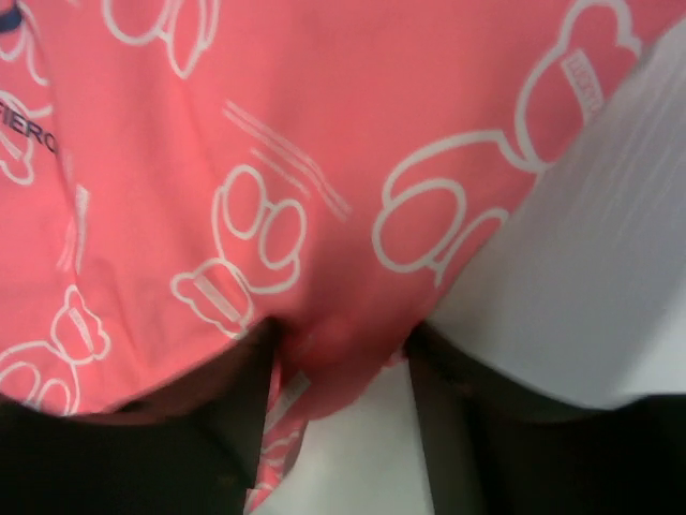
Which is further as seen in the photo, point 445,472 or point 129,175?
point 129,175

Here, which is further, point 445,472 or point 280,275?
point 280,275

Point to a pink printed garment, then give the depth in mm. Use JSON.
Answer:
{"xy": [268, 140], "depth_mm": 117}

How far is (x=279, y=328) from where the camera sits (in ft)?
0.45

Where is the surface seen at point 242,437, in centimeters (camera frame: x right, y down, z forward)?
(-2.3, 3.9, 9.3)

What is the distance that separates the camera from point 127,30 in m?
0.12

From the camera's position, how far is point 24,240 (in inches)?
6.54

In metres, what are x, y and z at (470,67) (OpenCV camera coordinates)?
(0.027, -0.042, 0.091)

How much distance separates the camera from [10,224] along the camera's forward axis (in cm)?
16.5

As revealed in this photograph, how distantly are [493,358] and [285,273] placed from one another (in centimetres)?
7.6

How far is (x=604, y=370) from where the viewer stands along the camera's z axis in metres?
0.13

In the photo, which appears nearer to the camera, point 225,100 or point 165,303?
point 225,100

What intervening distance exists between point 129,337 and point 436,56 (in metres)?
0.15

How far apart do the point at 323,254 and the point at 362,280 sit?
13 mm

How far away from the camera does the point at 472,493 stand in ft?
0.24

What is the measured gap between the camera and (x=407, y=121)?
100mm

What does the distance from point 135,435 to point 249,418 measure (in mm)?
55

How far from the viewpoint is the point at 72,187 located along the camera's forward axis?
14.7cm
